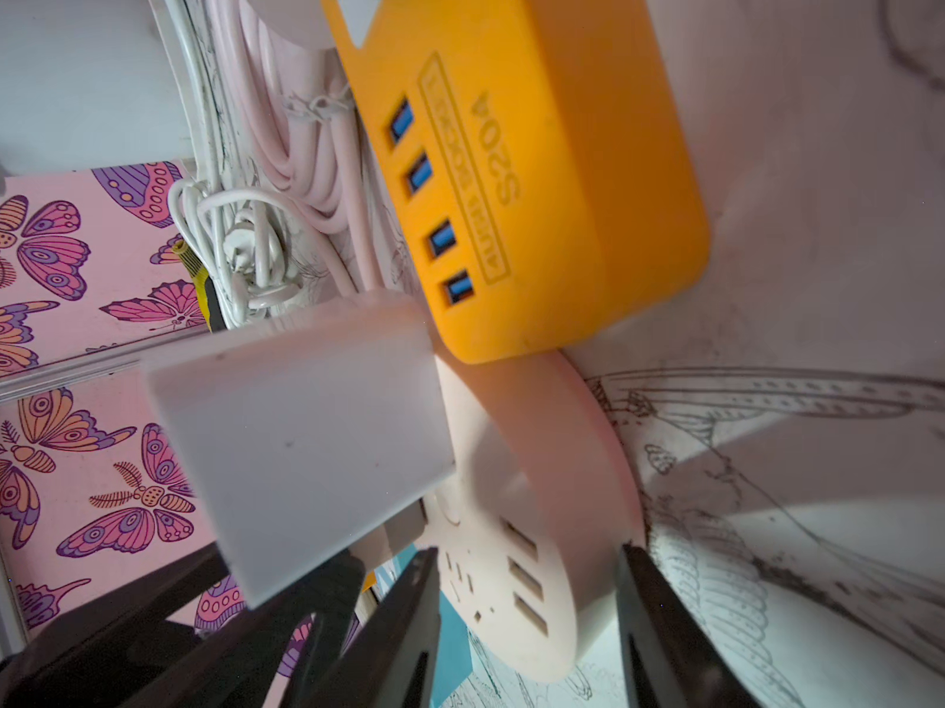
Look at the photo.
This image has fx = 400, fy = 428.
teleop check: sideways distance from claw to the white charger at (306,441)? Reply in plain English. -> The side offset from the fingertips to the white charger at (306,441) works out to 4.3 cm left.
